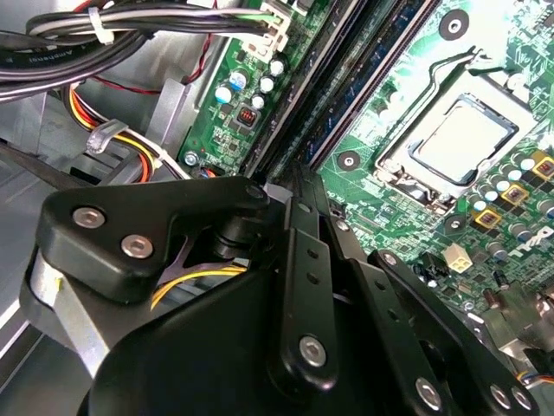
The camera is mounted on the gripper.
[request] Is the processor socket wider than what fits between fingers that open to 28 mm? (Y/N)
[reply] Y.
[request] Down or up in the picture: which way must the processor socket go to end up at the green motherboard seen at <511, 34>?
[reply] up
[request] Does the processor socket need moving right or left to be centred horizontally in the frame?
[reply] left
